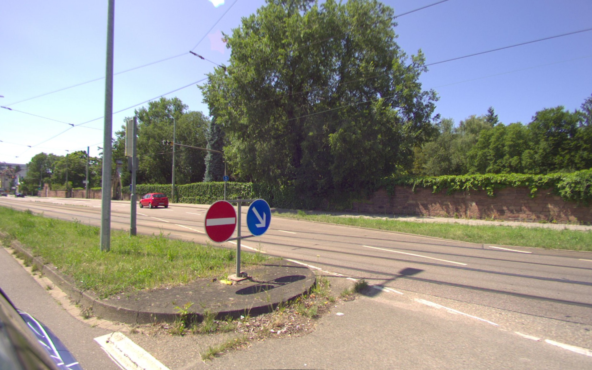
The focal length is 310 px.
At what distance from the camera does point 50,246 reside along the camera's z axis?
7173 millimetres

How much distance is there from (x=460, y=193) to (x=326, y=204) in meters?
9.43

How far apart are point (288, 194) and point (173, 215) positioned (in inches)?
366

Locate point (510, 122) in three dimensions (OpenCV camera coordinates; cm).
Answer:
(3924, -1061, 5503)

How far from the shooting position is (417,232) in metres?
11.7

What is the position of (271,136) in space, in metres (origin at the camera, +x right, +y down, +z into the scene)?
(-1.53, -3.53, 23.38)

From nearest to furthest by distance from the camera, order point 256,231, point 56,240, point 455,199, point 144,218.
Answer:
1. point 56,240
2. point 256,231
3. point 455,199
4. point 144,218

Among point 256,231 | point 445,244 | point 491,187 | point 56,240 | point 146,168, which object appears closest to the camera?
point 56,240

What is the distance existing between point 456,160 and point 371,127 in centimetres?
4864

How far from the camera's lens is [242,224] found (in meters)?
15.9

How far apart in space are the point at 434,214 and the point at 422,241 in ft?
32.0

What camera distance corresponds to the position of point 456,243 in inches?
384

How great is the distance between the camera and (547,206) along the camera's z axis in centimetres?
1528

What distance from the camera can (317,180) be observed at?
21.4 m

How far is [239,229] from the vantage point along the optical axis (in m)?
13.7

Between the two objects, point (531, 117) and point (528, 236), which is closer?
point (528, 236)

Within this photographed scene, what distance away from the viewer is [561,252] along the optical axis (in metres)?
8.22

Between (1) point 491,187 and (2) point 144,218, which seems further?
(2) point 144,218

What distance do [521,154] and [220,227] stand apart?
181ft

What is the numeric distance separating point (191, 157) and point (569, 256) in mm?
47867

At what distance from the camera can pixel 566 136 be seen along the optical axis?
4980 cm

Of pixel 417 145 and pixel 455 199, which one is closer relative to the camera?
pixel 455 199

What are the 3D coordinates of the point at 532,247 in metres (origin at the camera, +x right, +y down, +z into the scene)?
(6.86, 1.75, 8.76)
